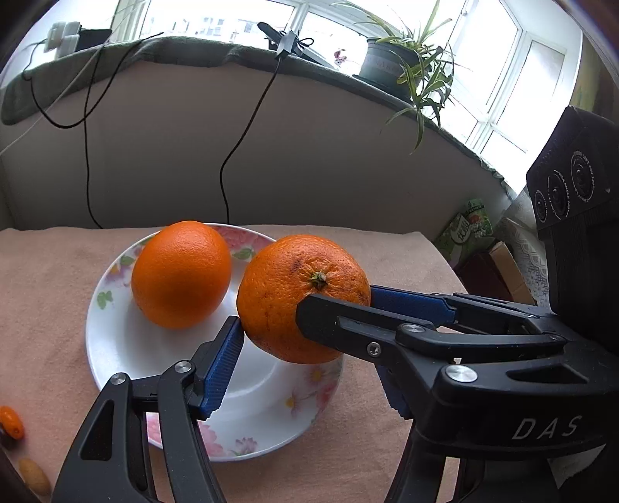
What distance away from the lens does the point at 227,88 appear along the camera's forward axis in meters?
0.243

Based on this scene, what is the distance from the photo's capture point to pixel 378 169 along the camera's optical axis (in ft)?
1.426

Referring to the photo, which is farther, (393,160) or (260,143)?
(393,160)

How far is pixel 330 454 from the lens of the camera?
0.122 m

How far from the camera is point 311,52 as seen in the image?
0.418m

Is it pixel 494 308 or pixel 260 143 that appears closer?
pixel 494 308

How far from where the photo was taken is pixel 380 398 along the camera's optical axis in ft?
0.536

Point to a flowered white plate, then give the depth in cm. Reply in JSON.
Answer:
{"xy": [116, 348], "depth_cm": 10.7}

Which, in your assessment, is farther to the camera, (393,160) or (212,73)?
(393,160)

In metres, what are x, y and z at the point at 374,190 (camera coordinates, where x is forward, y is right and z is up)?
(0.473, 0.147, 0.141)

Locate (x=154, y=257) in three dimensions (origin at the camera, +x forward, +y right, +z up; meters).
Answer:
(0.119, -0.087, 0.000)

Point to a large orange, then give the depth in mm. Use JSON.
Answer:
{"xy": [279, 294], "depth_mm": 103}

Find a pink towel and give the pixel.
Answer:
(39,310)

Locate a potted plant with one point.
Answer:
[406,58]

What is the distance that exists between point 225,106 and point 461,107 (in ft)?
5.781

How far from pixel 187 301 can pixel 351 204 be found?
416 millimetres

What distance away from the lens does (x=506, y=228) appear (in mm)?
809

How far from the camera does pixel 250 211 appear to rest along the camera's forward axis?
40.3 cm

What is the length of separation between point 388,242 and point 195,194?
30.5 centimetres

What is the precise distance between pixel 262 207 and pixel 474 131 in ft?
6.420

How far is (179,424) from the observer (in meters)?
0.047
